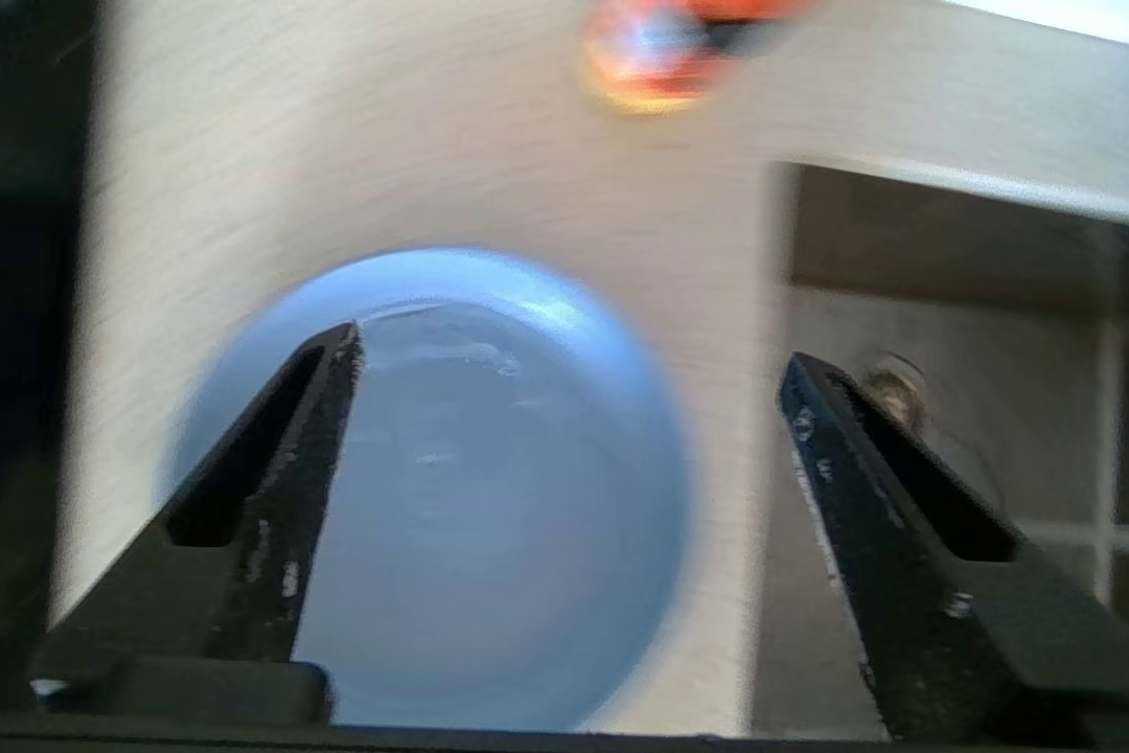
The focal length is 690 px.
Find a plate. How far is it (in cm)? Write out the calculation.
Position in the image: (486, 502)
Edges: (314, 278), (604, 702)
Apparent size = sqrt((604 - 314)^2 + (702 - 278)^2) = 514 px
Real size: about 20.2 cm
Distance from the camera = focal length * real size / apparent size = 690 * 20.2 / 514 = 27.1 cm
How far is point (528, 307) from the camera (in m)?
0.29
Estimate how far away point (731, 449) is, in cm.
31.9
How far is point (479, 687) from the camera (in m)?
0.28
